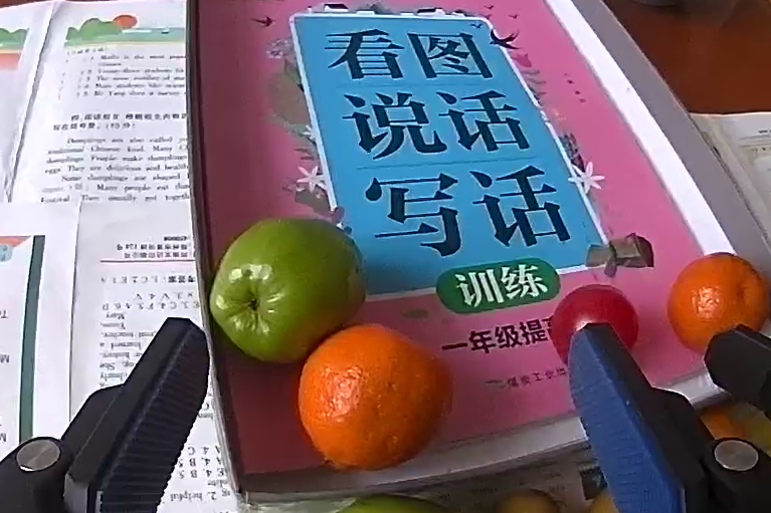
Input: In this photo, which way should my eyes move to go from the green apple to the pink book, right or left?
Output: right
Input: Would pushing the pink book to the right, as seen from the camera, move it toward the green apple?
Output: no
Input: In a camera coordinate system whose z axis points into the scene, would the green apple sit at a higher z than the pink book?
Output: no
Input: If you pan a magnifier downward starting at the photo's top edge, which of the green apple or the pink book does it pass over first?
Output: the pink book
Input: Which direction should the green apple be pushed, away from the camera or toward the camera, so it ends up the same distance from the lens as the pink book?
Output: away from the camera
